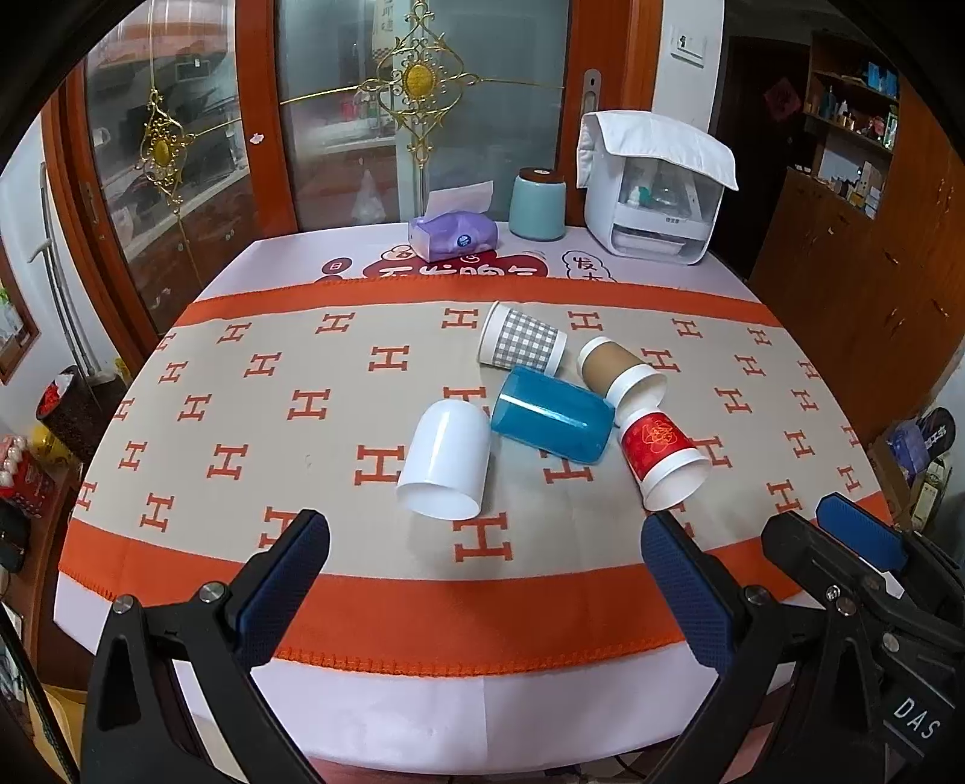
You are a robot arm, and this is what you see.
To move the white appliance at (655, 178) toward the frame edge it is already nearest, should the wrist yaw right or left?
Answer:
left
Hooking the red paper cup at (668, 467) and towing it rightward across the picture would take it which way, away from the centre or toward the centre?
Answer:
away from the centre
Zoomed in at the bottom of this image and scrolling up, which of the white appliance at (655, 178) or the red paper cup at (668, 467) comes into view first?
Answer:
the red paper cup
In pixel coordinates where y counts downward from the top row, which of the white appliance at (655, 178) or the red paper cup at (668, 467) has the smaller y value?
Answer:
the white appliance
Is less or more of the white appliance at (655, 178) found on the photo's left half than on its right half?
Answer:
less
